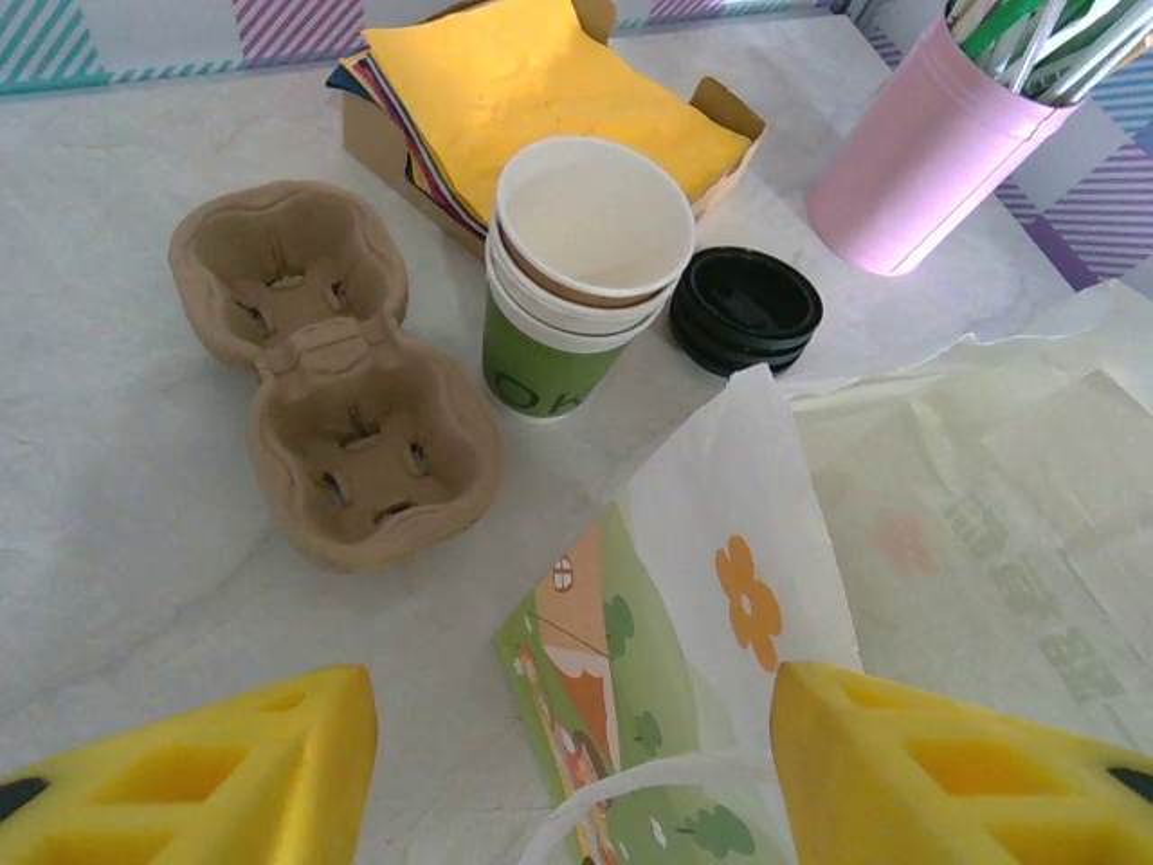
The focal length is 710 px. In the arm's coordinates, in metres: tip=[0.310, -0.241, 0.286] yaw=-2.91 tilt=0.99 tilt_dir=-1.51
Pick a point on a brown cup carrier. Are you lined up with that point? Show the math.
Brown cup carrier: at (373, 442)
Going straight down, the gripper lands at: (418, 794)
Gap right in the picture ≈ -0.040 m
Gap up in the picture ≈ 0.162 m
Picture right, in the arm's axes = (cos(yaw), sin(yaw)) = (cos(-2.91), sin(-2.91)) = (-0.973, -0.230)
Picture up, in the arm's axes = (-sin(yaw), cos(yaw)) = (0.230, -0.973)
Move = gap right * picture right + gap up * picture up = -0.040 * (-0.973, -0.230) + 0.162 * (0.230, -0.973) = (0.076, -0.148) m
Goal = tip + move = (0.310, -0.241) + (0.076, -0.148) = (0.386, -0.389) m
Distance to move = sqrt(0.076^2 + (-0.148)^2) = 0.166 m
Lined up (within 0.02 m)? 0.166 >= 0.02, so no
